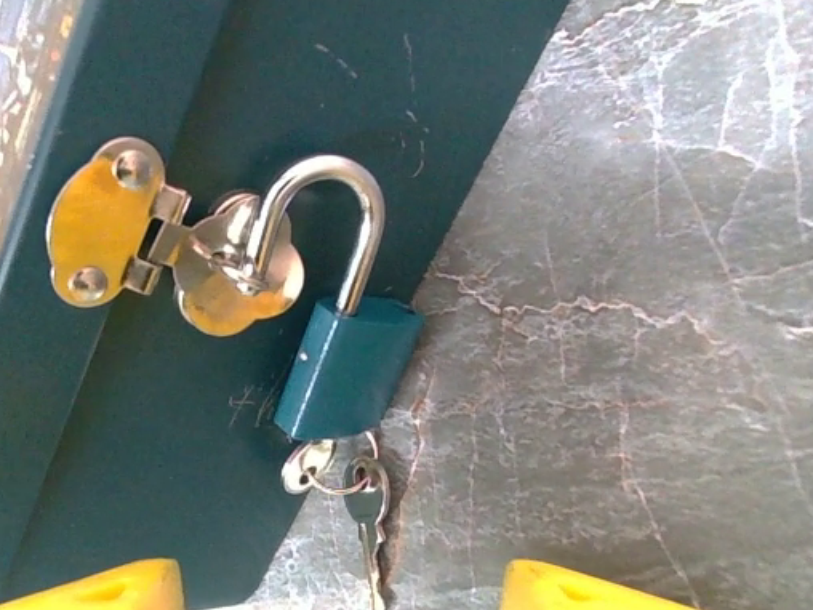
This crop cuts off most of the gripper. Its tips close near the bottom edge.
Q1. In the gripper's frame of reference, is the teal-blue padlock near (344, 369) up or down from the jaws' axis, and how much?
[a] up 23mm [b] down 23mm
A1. a

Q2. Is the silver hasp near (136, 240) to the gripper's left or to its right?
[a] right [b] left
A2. b

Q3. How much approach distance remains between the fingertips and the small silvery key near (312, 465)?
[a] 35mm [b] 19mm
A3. a

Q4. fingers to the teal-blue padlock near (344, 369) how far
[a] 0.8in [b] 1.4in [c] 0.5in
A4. b

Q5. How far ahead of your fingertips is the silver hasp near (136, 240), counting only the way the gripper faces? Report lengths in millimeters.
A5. 15mm.

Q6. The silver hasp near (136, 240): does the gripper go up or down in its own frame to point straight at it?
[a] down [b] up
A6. b

